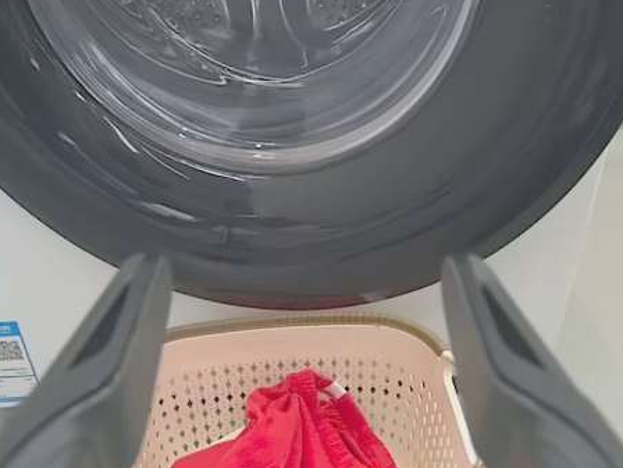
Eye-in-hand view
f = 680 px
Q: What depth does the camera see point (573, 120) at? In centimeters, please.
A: about 36 centimeters
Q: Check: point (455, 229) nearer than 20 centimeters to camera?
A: nope
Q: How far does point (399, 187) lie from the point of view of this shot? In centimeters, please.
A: about 44 centimeters
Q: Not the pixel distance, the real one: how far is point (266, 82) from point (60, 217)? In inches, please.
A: about 7 inches
